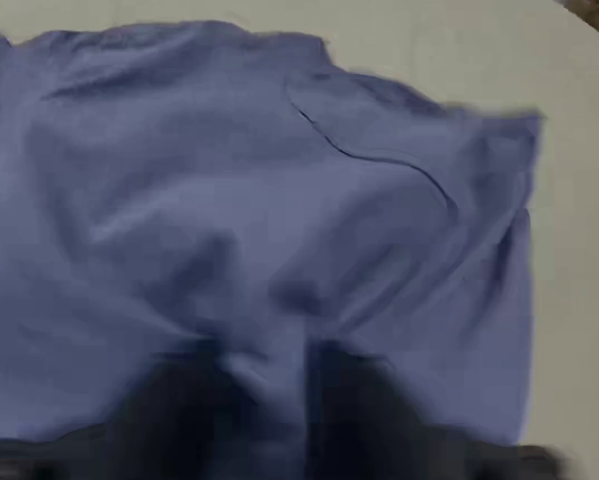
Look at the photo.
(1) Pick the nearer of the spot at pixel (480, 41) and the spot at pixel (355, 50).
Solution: spot at pixel (355, 50)
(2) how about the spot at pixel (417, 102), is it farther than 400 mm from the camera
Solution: no
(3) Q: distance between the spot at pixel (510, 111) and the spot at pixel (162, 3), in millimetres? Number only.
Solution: 331
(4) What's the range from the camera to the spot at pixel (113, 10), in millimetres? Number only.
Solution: 224
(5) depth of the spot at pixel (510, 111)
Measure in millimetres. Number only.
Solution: 206
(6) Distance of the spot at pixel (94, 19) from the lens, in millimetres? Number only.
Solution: 215
